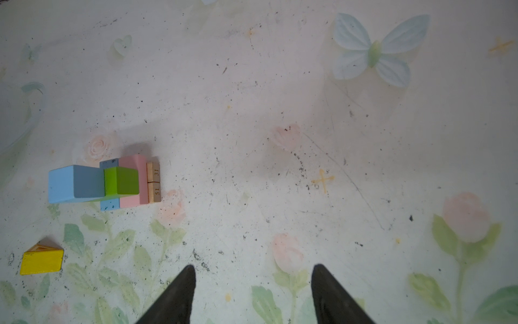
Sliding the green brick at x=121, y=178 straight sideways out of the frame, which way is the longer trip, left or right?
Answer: Right
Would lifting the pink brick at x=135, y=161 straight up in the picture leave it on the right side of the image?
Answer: No
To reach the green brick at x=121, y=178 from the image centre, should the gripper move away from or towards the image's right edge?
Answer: Away from
